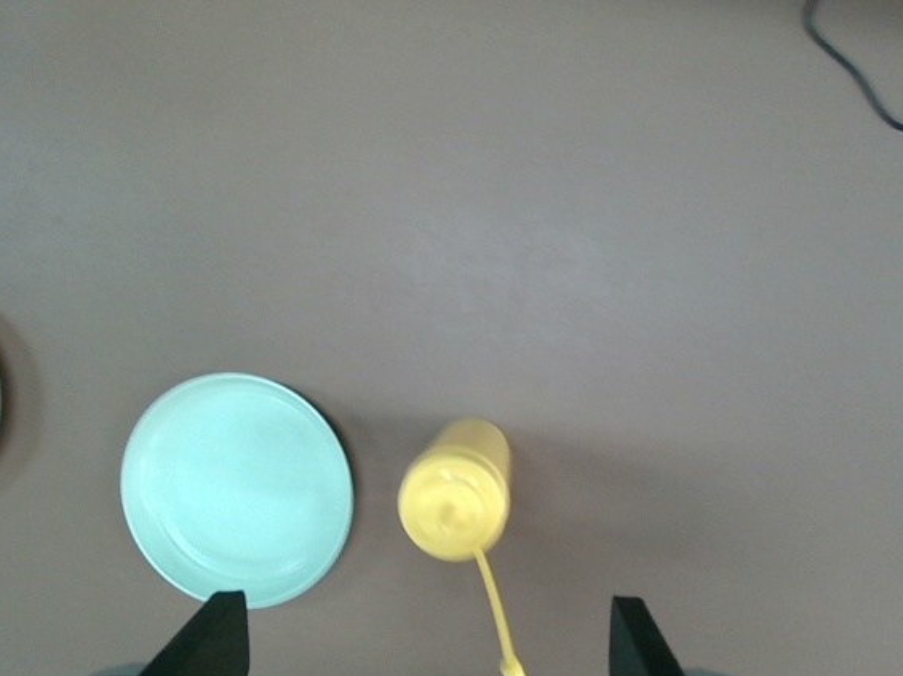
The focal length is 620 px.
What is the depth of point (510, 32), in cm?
49.7
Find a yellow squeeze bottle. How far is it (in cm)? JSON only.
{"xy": [456, 494], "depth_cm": 35.0}
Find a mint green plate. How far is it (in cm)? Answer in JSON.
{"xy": [235, 478], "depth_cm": 52.9}
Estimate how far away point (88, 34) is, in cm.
52.2
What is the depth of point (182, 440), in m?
0.527
